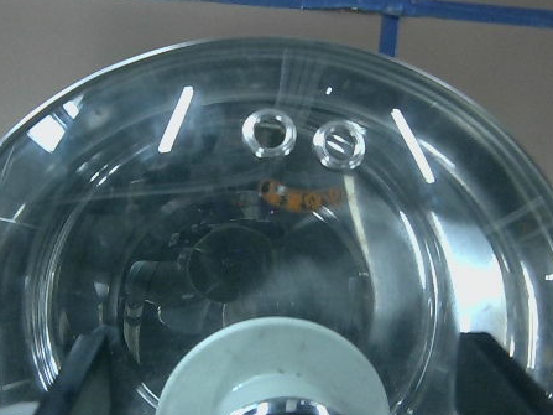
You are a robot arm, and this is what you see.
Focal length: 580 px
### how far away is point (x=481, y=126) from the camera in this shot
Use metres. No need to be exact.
About 0.19 metres.

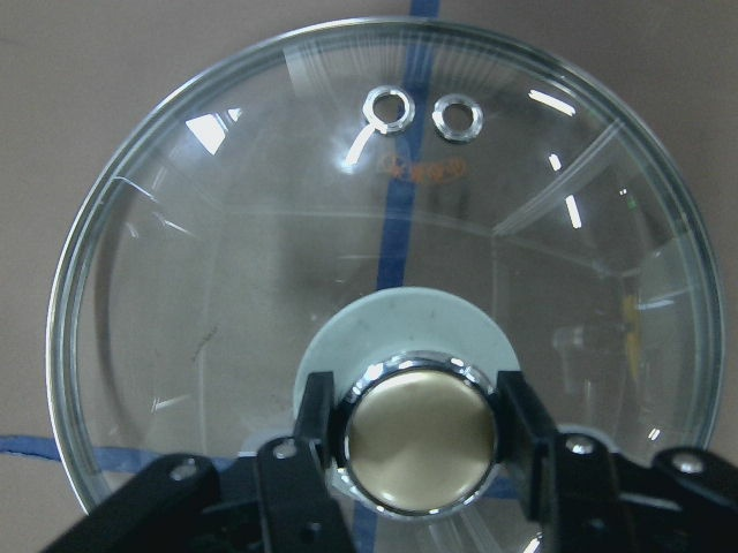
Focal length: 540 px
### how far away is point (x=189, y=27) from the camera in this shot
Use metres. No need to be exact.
About 0.20 metres.

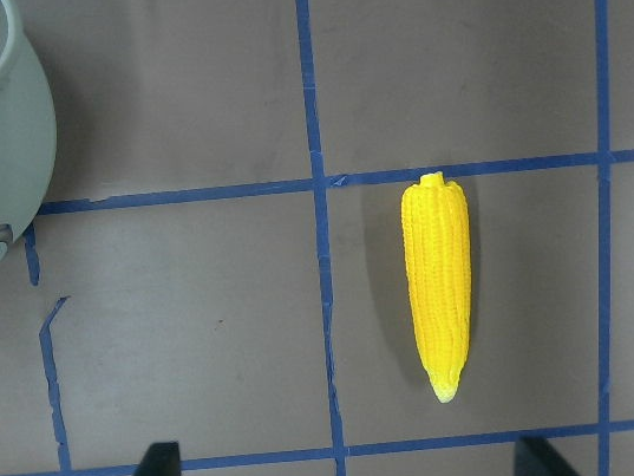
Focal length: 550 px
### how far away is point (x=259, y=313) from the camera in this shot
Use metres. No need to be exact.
About 0.47 metres.

